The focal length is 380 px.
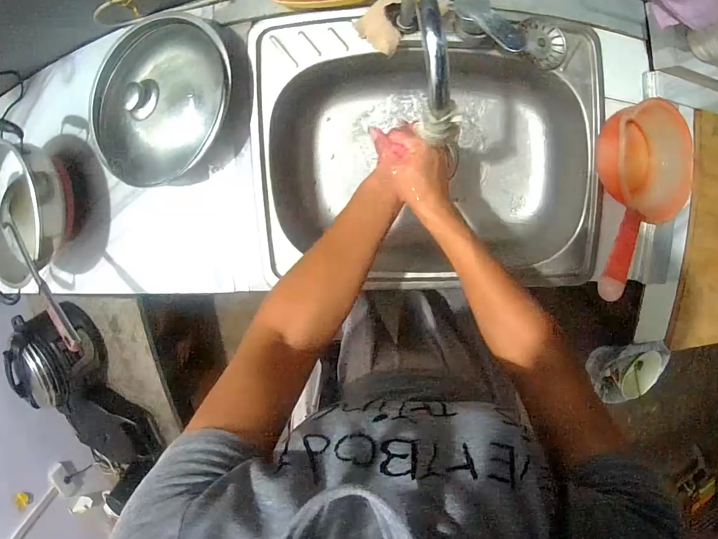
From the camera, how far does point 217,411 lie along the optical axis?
266 millimetres

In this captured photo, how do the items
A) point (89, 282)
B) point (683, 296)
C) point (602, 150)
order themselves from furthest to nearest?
point (89, 282) > point (683, 296) > point (602, 150)

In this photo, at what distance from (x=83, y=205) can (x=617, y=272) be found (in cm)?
89.4

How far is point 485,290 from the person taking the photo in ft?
1.316

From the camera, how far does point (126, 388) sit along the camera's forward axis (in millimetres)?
1024

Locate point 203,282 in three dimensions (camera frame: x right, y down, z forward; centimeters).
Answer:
(-26.3, 2.1, 60.4)

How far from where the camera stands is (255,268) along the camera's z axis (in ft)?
1.912

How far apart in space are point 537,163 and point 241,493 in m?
0.659

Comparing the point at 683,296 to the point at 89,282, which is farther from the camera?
the point at 89,282

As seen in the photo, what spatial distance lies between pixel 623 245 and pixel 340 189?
1.558 feet

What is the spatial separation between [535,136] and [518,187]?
101mm

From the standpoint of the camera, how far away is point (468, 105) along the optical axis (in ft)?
2.015

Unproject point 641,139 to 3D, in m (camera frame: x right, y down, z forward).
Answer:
(0.452, -0.211, 0.459)

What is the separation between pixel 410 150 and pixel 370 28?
0.187 metres

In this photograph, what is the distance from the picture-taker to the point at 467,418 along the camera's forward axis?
263mm

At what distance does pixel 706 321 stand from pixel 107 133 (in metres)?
1.119

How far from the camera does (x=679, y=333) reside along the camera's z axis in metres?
0.521

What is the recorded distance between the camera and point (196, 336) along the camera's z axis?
1418 millimetres

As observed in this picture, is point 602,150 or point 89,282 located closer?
point 602,150

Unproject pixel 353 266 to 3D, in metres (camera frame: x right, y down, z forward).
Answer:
(-0.006, -0.003, 0.411)

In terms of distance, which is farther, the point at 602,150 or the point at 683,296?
the point at 683,296

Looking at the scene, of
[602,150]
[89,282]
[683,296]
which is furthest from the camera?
[89,282]

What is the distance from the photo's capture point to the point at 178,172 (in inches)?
18.61
